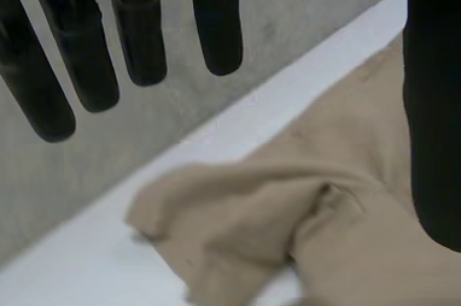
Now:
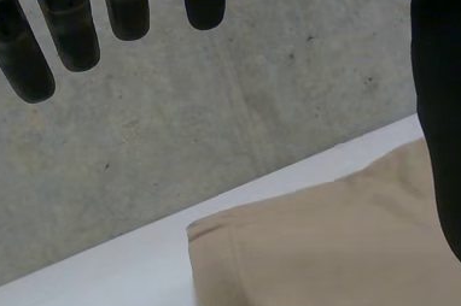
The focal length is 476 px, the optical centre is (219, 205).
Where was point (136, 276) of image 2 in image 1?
[107, 250]
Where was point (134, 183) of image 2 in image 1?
[79, 164]
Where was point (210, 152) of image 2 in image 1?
[140, 121]
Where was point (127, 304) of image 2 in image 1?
[108, 276]
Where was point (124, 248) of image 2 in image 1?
[87, 225]
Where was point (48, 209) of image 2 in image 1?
[8, 204]
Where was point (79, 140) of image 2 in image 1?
[19, 137]
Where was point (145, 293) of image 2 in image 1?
[119, 263]
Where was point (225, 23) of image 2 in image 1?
hidden
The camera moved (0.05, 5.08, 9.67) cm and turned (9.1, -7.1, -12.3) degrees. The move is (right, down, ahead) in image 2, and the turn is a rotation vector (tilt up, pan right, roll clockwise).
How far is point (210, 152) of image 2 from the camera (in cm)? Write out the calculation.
In image 1: (140, 121)
Lens distortion: small
With the camera's turn undone = (140, 121) rotated by (-9.1, 7.1, 12.3) degrees = (211, 189)
Disparity in y = 189 − 152 = 37 px
Pixels from centre = 189 − 205 = -16 px
Depth = (focal length × move down − pixels from centre × move ahead) ÷ disparity = (476 × 5.08 − (-16) × 9.67) ÷ 37 = (2418.08 − (-154.72)) ÷ 37 = 2572.8 ÷ 37 = 69.5 cm
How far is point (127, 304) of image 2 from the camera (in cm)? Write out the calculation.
In image 1: (108, 276)
Lens distortion: small
With the camera's turn undone = (108, 276) rotated by (-9.1, 7.1, 12.3) degrees = (145, 333)
Disparity in y = 333 − 304 = 29 px
Pixels from centre = 333 − 205 = 128 px
Depth = (focal length × move down − pixels from centre × move ahead) ÷ disparity = (476 × 5.08 − 128 × 9.67) ÷ 29 = (2418.08 − 1237.76) ÷ 29 = 1180.32 ÷ 29 = 40.7 cm
